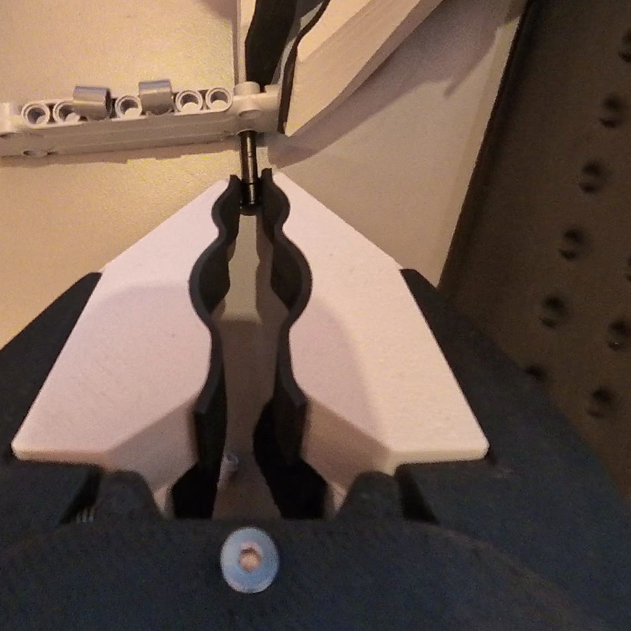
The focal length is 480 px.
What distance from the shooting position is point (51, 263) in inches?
5.44

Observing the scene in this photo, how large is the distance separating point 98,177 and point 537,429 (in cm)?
13.0

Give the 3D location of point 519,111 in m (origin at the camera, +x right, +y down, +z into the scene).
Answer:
(0.065, -0.067, 0.154)

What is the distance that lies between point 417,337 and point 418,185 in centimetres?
9.3

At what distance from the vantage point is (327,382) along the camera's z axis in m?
0.08

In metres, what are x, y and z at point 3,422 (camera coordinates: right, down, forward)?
(-0.044, 0.014, 0.065)

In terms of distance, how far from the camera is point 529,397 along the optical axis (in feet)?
0.26

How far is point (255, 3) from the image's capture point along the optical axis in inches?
4.16

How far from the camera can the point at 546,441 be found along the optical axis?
0.07 meters

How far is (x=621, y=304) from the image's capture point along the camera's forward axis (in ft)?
0.53

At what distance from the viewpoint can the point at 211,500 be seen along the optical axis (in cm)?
16.3

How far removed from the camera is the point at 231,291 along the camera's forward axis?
154 millimetres

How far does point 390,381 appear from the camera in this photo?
0.255ft

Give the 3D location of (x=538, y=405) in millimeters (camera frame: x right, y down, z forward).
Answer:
(31, 11, 77)

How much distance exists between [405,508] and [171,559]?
30mm
